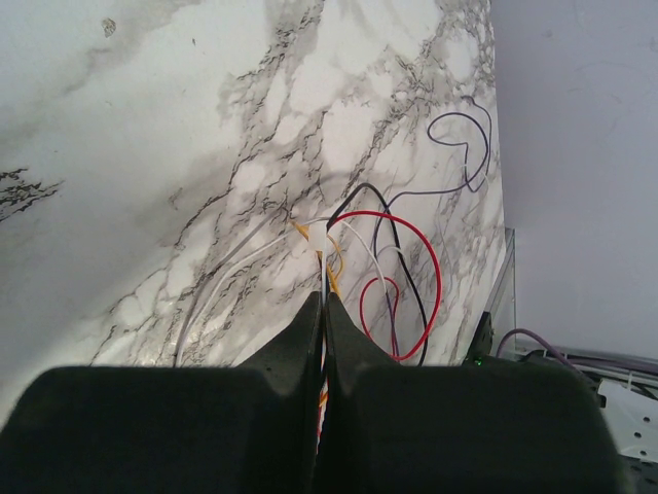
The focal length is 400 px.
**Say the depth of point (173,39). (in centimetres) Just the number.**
14.9

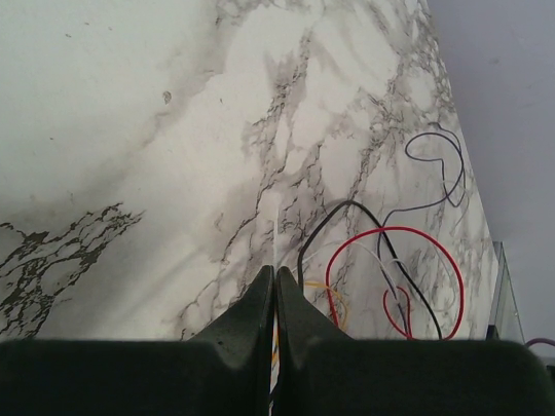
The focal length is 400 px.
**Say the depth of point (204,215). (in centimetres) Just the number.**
18.3

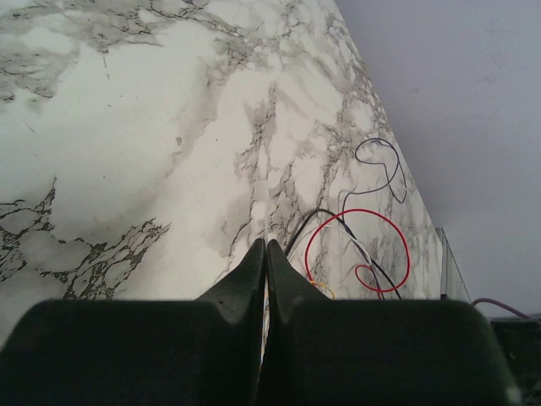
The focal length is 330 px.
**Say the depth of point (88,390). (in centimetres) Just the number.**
2.9

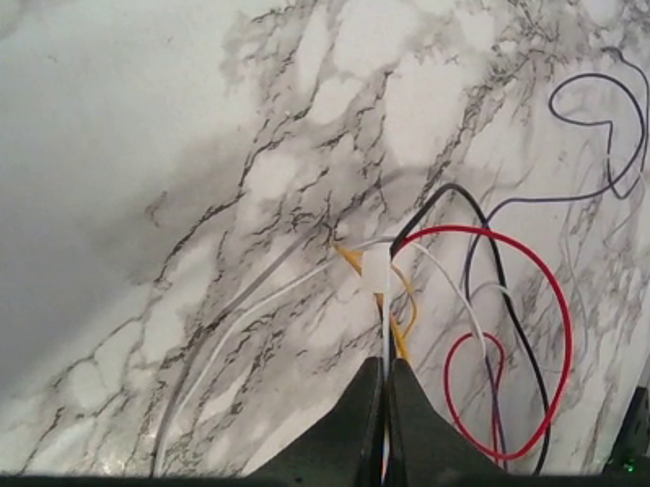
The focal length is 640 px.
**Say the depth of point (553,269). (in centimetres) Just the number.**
37.0

